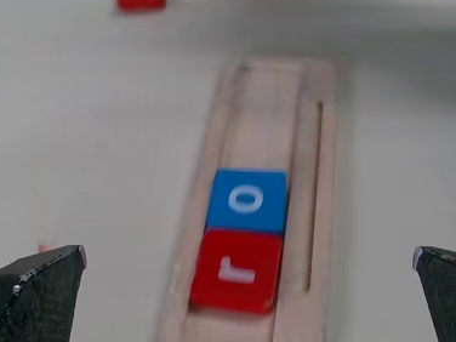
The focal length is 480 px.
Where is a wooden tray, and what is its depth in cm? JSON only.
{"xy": [268, 117], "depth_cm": 22.7}
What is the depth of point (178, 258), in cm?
18.4
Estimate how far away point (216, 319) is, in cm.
17.2
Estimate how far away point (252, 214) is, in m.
0.19
